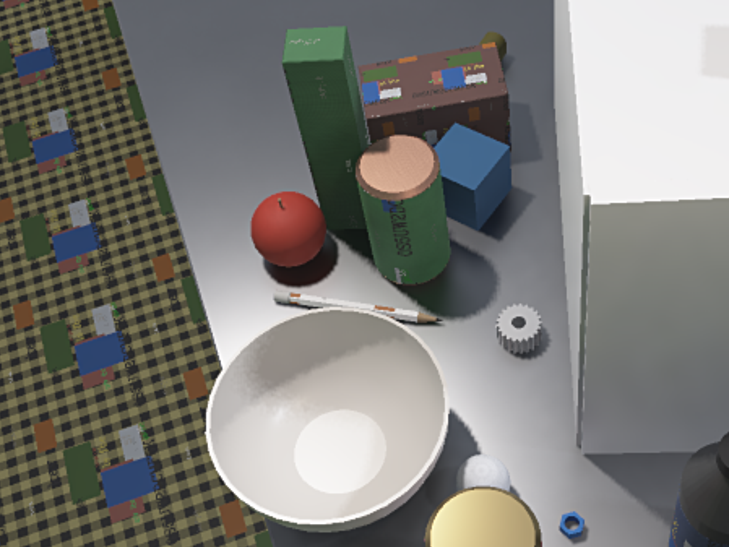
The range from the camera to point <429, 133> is 1.029 m.
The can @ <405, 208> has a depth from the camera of 0.902 m.
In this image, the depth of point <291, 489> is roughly 0.885 m.
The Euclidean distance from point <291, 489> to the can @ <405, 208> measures 0.232 m.
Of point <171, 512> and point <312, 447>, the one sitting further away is point <171, 512>.
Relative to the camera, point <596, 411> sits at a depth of 0.823 m.
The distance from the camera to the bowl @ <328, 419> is 0.920 m.
